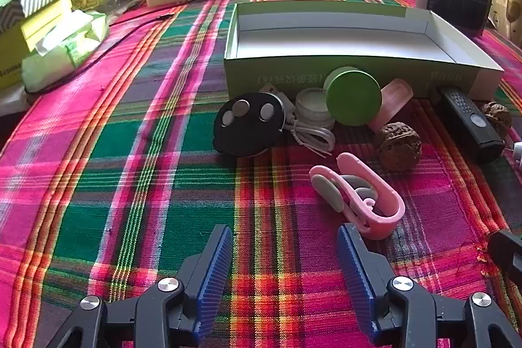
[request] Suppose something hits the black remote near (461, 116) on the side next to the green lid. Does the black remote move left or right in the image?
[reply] Right
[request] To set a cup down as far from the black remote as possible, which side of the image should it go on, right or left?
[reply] Left
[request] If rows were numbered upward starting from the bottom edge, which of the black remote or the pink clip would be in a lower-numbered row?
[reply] The pink clip
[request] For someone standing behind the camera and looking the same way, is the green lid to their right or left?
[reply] Right
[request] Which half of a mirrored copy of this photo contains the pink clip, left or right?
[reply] Left
